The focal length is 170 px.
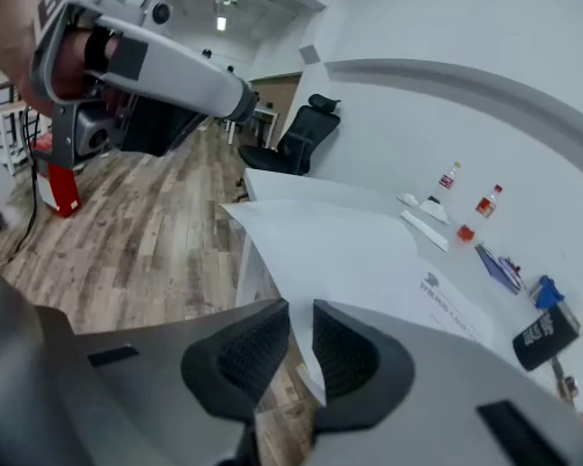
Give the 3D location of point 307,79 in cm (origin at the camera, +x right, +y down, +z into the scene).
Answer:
(18.2, -182.0, 164.7)

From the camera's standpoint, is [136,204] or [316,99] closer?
[136,204]

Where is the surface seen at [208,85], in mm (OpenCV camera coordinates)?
(-40, -68, 62)

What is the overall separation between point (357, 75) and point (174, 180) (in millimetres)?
2066

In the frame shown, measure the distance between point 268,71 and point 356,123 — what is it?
11.332ft

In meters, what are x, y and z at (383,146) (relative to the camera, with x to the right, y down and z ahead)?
(0.670, -0.623, 1.102)

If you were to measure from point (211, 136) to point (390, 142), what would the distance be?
10.764ft

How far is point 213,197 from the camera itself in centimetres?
156.8

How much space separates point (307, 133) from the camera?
153.5 centimetres

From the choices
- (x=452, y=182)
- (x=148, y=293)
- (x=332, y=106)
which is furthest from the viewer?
(x=332, y=106)

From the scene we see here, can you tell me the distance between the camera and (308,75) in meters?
1.618

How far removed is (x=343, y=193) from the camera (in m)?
0.427

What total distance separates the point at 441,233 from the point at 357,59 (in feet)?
5.055

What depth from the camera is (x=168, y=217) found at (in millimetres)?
1200

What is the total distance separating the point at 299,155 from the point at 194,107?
1.382 meters

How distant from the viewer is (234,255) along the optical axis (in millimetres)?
1168

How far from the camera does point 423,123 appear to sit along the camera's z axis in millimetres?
809

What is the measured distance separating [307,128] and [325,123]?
0.193 m

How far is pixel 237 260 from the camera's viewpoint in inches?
45.20

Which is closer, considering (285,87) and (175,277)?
(175,277)

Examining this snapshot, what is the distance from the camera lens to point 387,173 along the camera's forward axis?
109.5 cm

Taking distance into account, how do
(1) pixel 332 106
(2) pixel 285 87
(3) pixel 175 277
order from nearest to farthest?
(3) pixel 175 277, (1) pixel 332 106, (2) pixel 285 87

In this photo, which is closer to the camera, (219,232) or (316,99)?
(219,232)
